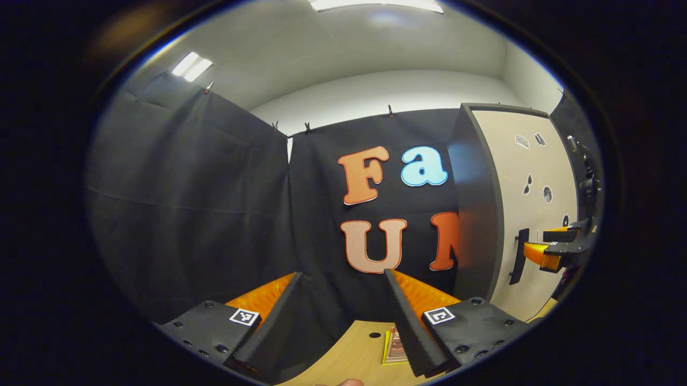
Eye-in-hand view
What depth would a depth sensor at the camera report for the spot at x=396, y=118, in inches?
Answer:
~34.0 inches
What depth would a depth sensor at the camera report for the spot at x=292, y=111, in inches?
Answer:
~60.9 inches
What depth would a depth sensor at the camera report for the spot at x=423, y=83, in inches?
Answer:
~45.0 inches
